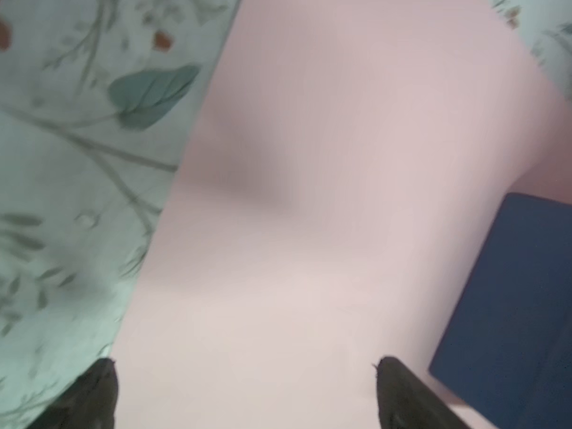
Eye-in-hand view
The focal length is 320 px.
How do I get my jaws over to the wrapping paper at pixel (313, 208)? Need all three directions. I need it in m. Tell me briefly.
=> Estimate: 0.026 m right, 0.018 m up and 0.062 m forward.
Along the direction of approach, how far does the navy gift box at pixel (559, 321) lie ahead of the tips, in m? Tell me briefly.
=> Estimated 0.058 m.
Where is the navy gift box at pixel (559, 321) left-right relative to the gripper fingers, and how far, in m? Tell me briefly.
=> From here, 0.160 m right.
